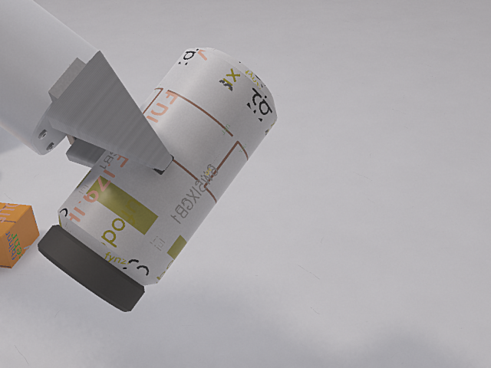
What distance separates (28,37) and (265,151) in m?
0.46

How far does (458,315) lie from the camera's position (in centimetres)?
47.8

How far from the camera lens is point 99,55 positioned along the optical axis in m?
0.25

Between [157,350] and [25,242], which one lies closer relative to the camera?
[157,350]

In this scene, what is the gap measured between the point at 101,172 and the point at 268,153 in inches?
17.03

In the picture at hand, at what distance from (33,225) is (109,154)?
0.32m

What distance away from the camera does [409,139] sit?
2.371ft

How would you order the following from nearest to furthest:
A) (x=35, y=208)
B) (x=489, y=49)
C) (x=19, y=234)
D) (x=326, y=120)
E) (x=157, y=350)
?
(x=157, y=350), (x=19, y=234), (x=35, y=208), (x=326, y=120), (x=489, y=49)

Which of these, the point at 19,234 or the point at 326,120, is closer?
the point at 19,234

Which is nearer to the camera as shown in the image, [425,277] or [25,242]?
[425,277]

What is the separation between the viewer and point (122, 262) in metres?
0.28

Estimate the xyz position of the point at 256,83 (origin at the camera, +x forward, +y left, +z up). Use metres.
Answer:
(0.302, -0.005, 0.049)

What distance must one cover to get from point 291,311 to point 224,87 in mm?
249

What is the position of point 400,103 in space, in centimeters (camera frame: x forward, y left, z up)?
(80.5, -20.2, 10.4)

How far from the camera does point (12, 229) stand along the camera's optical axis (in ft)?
1.81

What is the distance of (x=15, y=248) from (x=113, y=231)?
320 millimetres

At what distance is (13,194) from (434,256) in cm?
43.5

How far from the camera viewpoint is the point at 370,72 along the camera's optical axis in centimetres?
90.1

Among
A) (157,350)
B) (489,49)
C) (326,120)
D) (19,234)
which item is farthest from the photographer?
(489,49)

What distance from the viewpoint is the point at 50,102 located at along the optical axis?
0.889ft

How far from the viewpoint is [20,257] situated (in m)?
0.57

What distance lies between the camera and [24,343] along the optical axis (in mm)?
477

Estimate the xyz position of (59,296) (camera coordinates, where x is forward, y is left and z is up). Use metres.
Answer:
(0.521, 0.157, -0.095)
